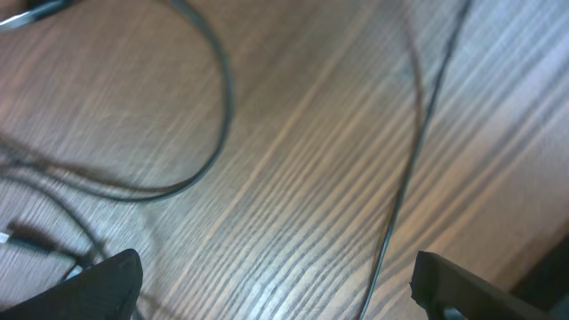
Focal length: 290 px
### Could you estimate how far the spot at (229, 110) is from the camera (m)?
0.160 m

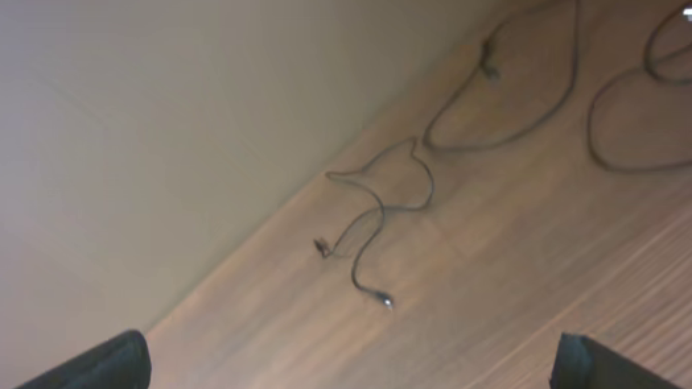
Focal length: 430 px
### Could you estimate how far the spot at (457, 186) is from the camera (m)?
0.577 m

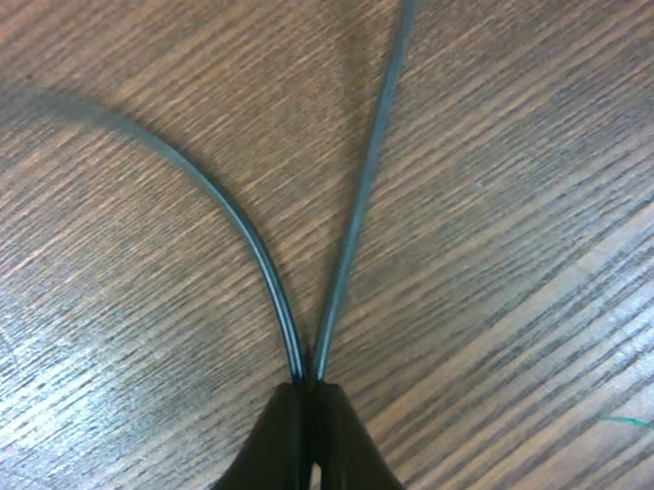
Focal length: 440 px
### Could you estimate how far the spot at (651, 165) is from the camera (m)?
0.100 m

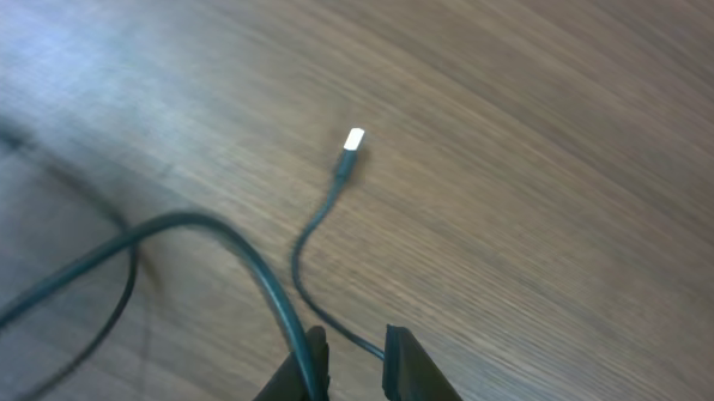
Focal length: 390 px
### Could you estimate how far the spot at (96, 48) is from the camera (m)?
0.222 m

